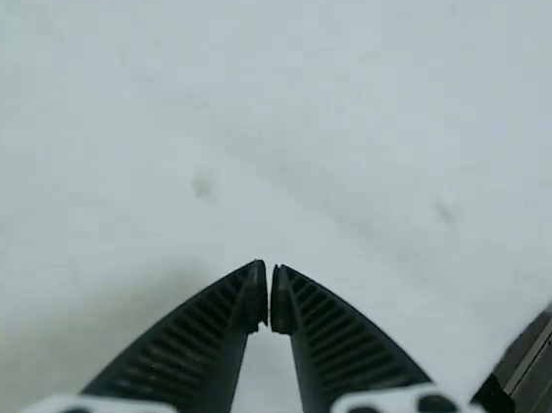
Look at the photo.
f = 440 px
Is the spot at (196, 198) or the spot at (325, 325) the nearer one? Reply in plain English.
=> Of the spot at (325, 325) and the spot at (196, 198), the one nearer the lens is the spot at (325, 325).
How far is the spot at (159, 255) to the spot at (140, 211) (centimeters)? Reply in plain English.
=> The vector from the spot at (159, 255) to the spot at (140, 211) has a length of 1.6 cm.
Determine the distance from the spot at (171, 247) to the spot at (325, 325). Report lengths in centimeters. Reply in plain English.
=> Taking depth into account, the spot at (171, 247) and the spot at (325, 325) are 7.5 cm apart.
How far back from the lens is the spot at (176, 6) (centimeters)? Reply in plain English.
=> Looking through the camera, the spot at (176, 6) is about 16.0 cm away.
I'd like the distance from the camera to the spot at (140, 211). Report lengths in centimeters. Reply in plain English.
=> The distance between the lens and the spot at (140, 211) is 15.2 cm.
For this image, determine the depth of the spot at (159, 255). Report lengths in centimeters. Reply in plain English.
=> The spot at (159, 255) sits 15.4 cm from the camera.
